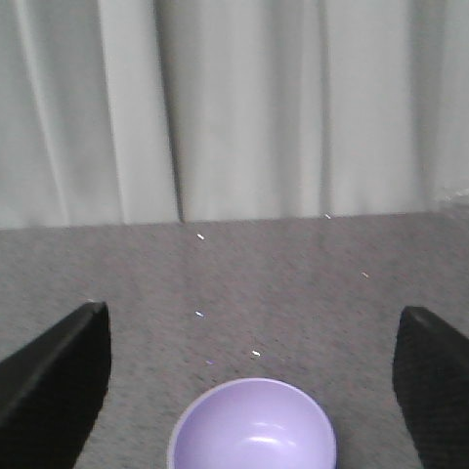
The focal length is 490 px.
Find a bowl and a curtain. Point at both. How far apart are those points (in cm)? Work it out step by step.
Bowl: pixel (254, 425), depth ≈ 45.3 cm
Curtain: pixel (238, 98), depth ≈ 73.5 cm
Gap in the image plane ≈ 37.4 cm
Depth gap = 73.5 - 45.3 = 28.2 cm
Distance = √(gap in the image plane² + depth gap²) = √(37.4² + 28.2²) = 46.8 cm
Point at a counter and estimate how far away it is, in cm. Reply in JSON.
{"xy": [267, 275], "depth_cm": 68.2}
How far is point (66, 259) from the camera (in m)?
0.731
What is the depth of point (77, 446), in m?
0.101
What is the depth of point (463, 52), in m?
0.723
